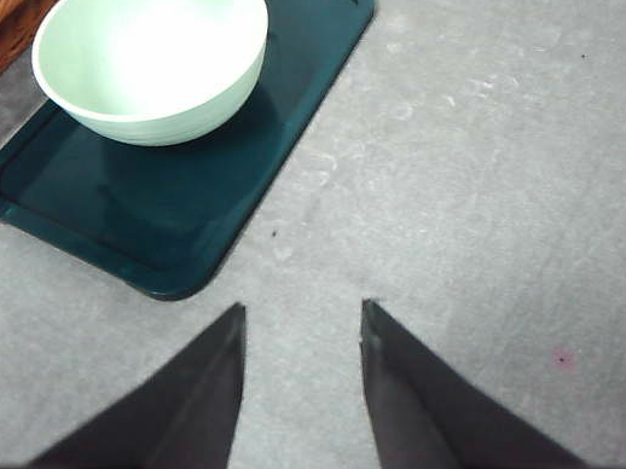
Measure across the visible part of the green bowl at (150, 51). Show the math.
Real size ≈ 12.7 cm
Edges: (33, 50), (264, 50)
Size in pixels = 264 - 33 = 231 px
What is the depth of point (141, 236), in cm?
30.8
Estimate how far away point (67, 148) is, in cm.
34.5
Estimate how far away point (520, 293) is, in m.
0.284
